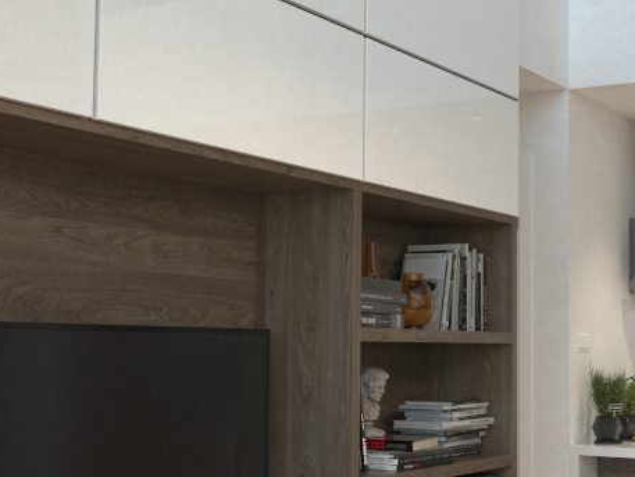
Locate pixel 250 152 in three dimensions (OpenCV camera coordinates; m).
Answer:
(-0.15, -0.19, 2.80)

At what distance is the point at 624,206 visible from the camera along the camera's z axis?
5960 mm

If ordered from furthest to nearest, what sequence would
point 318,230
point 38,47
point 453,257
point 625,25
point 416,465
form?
1. point 625,25
2. point 453,257
3. point 416,465
4. point 318,230
5. point 38,47

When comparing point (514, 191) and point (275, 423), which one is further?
point (514, 191)

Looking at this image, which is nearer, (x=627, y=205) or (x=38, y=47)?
(x=38, y=47)

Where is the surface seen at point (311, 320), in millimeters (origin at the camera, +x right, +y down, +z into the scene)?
(-14, 216, 3245)

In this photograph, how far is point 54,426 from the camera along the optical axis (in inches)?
99.6

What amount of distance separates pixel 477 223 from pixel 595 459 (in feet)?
6.05

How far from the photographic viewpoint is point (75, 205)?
2.79m

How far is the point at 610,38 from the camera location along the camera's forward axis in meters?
5.30

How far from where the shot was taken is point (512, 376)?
13.1 feet

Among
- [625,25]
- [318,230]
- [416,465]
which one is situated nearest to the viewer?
[318,230]

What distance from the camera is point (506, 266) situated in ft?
13.3

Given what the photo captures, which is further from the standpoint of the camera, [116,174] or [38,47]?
[116,174]

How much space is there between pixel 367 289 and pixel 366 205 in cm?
32

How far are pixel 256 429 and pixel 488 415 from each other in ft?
3.86

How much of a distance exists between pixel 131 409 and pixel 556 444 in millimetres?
2985

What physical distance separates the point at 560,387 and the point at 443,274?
1.69 meters

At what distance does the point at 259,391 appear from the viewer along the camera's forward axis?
123 inches

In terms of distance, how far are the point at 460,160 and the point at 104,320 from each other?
4.30ft

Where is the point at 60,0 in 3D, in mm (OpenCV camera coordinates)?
(-476, -441, 2311)

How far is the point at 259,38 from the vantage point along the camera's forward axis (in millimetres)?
2839

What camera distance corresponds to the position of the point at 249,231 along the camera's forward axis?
334 cm
